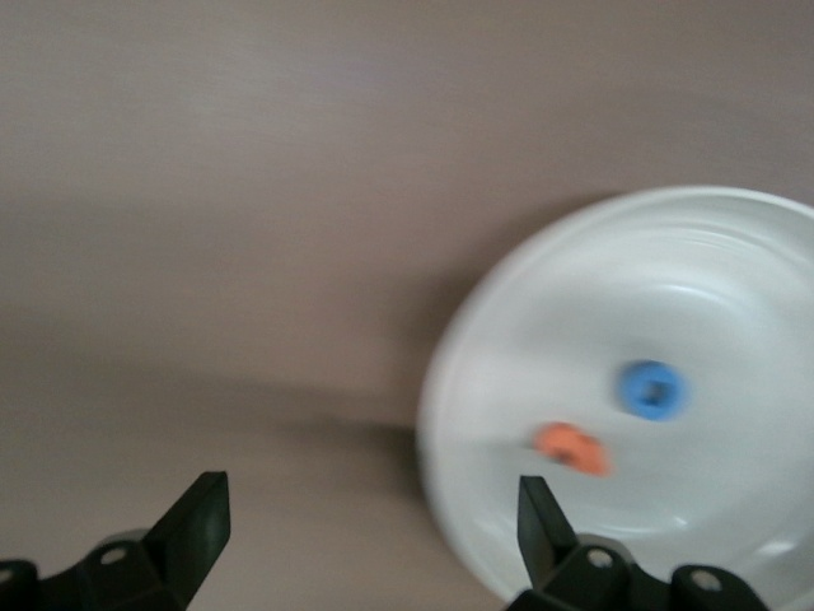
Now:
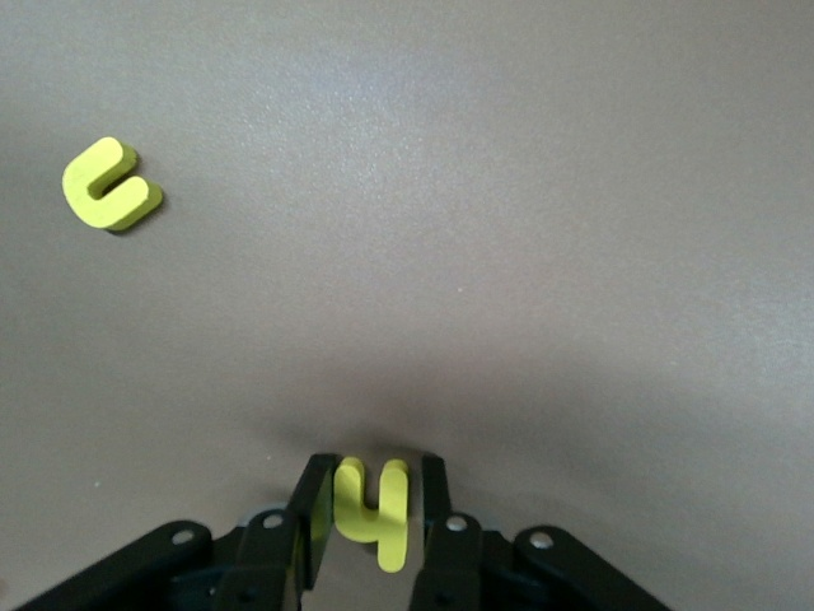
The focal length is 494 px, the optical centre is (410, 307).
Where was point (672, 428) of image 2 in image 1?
[45, 203]
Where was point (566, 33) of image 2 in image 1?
out of view
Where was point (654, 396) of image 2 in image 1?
[24, 184]
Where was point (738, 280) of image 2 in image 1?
[42, 83]
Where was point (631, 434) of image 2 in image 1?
[21, 215]
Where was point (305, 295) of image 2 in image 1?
out of view
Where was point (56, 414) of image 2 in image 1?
out of view
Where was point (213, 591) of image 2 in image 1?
on the gripper
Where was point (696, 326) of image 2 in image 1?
[29, 125]
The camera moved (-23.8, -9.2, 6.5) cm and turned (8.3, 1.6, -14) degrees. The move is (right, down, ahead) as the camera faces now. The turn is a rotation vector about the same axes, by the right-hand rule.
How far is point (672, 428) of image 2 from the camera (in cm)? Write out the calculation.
Match in image 1: (45, 203)
Lens distortion: small
With the camera's turn undone = (45, 203) rotated by (-8.3, -1.6, 14) degrees = (63, 189)
Parallax in x = 63 - 672 = -609 px
Pixels from centre = 63 - 410 = -347 px
Depth = (focal length · move right - pixels from centre · move ahead) / parallax = (494 · (-23.8) - (-347) · 6.5) / (-609) = (-11757.2 - (-2255.5)) / (-609) = -9501.7 / (-609) = 15.6 cm
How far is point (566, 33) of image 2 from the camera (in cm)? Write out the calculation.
Match in image 1: out of view, so can't triangulate
Depth ≈ 15.0 cm
